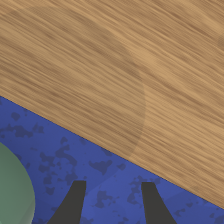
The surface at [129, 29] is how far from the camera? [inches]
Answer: About 6.5 inches.
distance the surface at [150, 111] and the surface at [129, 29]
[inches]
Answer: Just about 2.0 inches.
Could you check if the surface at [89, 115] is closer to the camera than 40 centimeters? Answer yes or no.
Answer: Yes
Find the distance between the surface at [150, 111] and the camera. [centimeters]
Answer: The depth is 17.7 centimeters.
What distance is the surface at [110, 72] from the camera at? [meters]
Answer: Around 0.171 meters.
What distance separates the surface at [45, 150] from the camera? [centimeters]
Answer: The camera is 18.6 centimeters from the surface at [45, 150].
